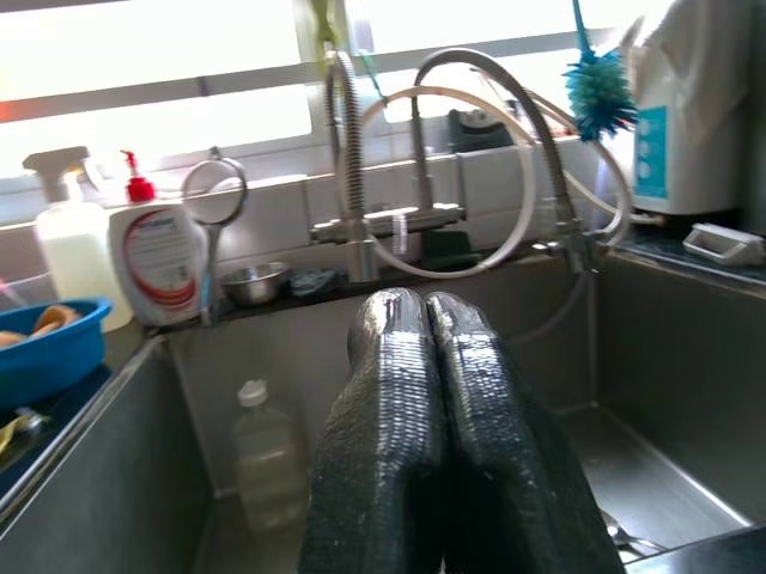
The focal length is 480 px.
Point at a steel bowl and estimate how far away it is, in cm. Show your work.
Pixel: (251, 286)
Edges: (226, 291), (287, 279)
Size in pixels = √((287 - 226)² + (291 - 279)²) = 62 px
True size ≈ 7.0 cm
Distance = focal length · true size / size in pixels = 480 · 7.0 / 62 = 54.2 cm
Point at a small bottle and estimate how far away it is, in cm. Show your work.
Pixel: (272, 469)
Edges: (237, 458), (302, 451)
Size in pixels = √((302 - 237)² + (458 - 451)²) = 65 px
True size ≈ 7.3 cm
Distance = focal length · true size / size in pixels = 480 · 7.3 / 65 = 53.9 cm
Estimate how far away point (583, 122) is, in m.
0.469
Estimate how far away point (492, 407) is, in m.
0.062
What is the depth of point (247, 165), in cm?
64.4
